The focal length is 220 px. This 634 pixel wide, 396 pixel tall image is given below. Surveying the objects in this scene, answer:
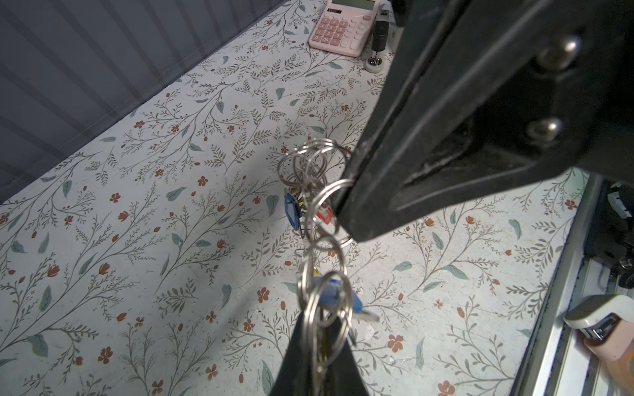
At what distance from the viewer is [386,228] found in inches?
2.88

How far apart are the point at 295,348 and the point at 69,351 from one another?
384mm

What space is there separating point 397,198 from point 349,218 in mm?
18

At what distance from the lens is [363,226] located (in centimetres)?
6.9

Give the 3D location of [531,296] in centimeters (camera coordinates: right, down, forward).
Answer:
(26.4, 11.3, 27.3)

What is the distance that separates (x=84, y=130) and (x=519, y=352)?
0.748m

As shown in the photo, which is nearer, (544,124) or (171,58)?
(544,124)

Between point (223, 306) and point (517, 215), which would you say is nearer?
point (223, 306)

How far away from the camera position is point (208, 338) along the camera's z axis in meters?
0.273

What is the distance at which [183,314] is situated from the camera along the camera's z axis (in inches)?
11.24

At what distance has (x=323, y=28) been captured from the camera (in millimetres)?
492

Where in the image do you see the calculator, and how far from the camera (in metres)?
(343,30), 0.482 metres

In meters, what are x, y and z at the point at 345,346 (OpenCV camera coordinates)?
(0.009, 0.046, 0.074)

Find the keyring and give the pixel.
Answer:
(311, 181)

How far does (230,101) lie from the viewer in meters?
0.439

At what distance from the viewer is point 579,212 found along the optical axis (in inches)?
12.28

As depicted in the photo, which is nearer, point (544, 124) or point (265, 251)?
point (544, 124)

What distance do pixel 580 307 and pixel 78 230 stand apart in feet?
2.236

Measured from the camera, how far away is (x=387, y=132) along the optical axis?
6.4cm
